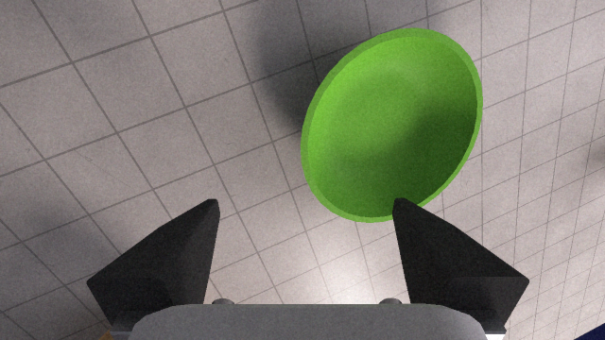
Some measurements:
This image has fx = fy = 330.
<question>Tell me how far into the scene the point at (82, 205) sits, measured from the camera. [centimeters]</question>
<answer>13.4 cm.</answer>
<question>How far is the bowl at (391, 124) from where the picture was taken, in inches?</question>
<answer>6.1 in.</answer>
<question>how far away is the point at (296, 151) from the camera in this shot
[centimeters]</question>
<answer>15.2 cm.</answer>
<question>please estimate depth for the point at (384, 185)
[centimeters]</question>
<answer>16.4 cm.</answer>
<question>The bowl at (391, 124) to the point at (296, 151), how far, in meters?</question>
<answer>0.048 m.</answer>
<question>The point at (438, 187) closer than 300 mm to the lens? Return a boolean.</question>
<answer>True</answer>
